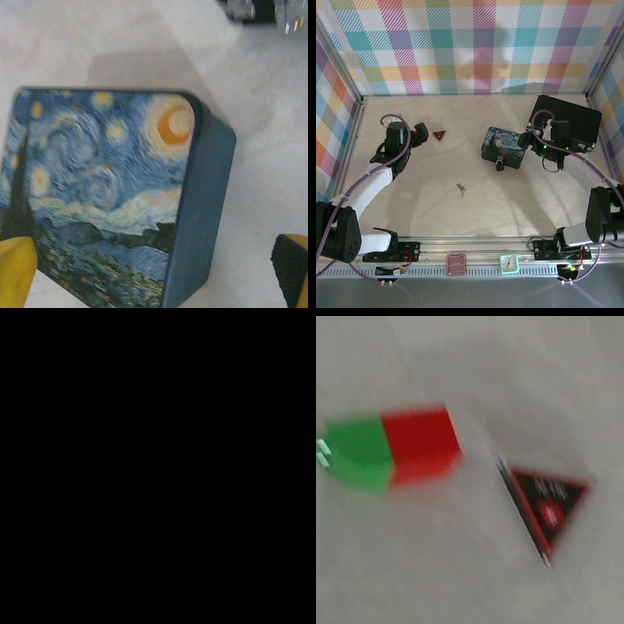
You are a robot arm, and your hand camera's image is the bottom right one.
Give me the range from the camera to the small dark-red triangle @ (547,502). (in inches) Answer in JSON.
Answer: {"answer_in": 11.7}
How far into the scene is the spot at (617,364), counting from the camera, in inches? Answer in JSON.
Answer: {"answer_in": 14.8}
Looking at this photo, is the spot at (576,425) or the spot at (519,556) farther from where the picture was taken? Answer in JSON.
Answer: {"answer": "spot at (576,425)"}
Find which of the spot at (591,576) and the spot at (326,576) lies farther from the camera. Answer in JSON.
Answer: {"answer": "spot at (591,576)"}
